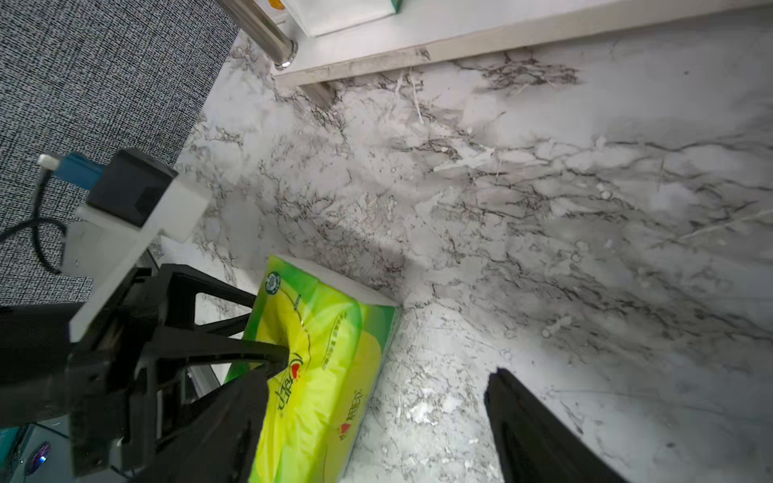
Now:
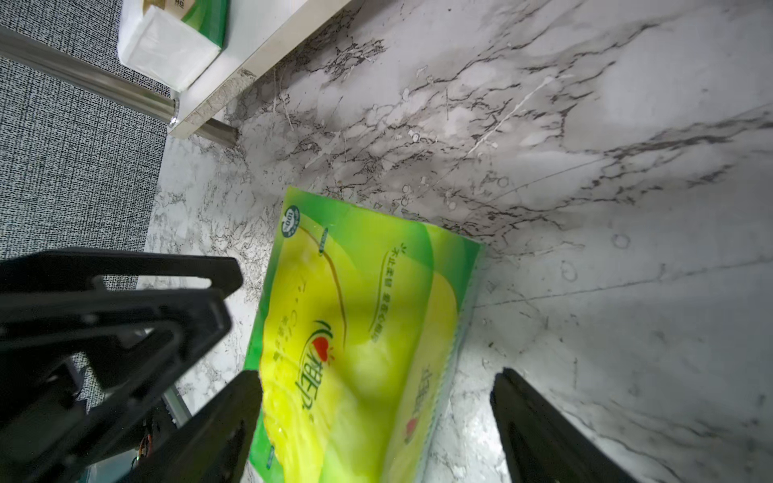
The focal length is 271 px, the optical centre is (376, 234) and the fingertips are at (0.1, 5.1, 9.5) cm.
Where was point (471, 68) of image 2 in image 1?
[704, 148]
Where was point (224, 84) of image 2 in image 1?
[386, 54]
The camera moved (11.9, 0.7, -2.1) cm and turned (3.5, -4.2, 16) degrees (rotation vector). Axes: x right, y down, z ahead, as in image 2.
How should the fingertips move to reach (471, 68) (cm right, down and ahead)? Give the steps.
Same point in image 1: (704, 148)
Lens distortion: small
Without the rotation = (704, 148) rotated by (-3.5, 4.2, -16) degrees = (709, 64)
Disparity in x = 709 − 471 = 238 px
Pixels from centre = 709 − 376 = 333 px
Depth = (focal length × move right − pixels from centre × move ahead) / disparity = (271 × 11.9 − 333 × (-2.1)) / 238 = (3224.9 − (-699.3)) / 238 = 3924.2 / 238 = 16.5 cm
Right of the camera ≈ 5.8 cm
Down from the camera ≈ -9.4 cm
From the fingertips = (right, down, depth) − fingertips = (5.8, -9.4, 16.5) − (0.1, 5.1, 9.5) = (5.7, -14.5, 7.0) cm
Is that point where the fingertips would close? no
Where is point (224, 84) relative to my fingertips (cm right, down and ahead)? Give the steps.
Same point in image 1: (386, 54)
Lens distortion: small
Without the rotation = (386, 54) rotated by (-3.5, 4.2, -16) degrees = (359, 78)
Disparity in x = 359 − 224 = 135 px
Pixels from centre = 359 − 376 = -17 px
Depth = (focal length × move right − pixels from centre × move ahead) / disparity = (271 × 11.9 − (-17) × (-2.1)) / 135 = (3224.9 − 35.7) / 135 = 3189.2 / 135 = 23.6 cm
Right of the camera ≈ -13.2 cm
Down from the camera ≈ -12.2 cm
From the fingertips = (right, down, depth) − fingertips = (-13.2, -12.2, 23.6) − (0.1, 5.1, 9.5) = (-13.3, -17.3, 14.1) cm
Is that point where the fingertips would close? no
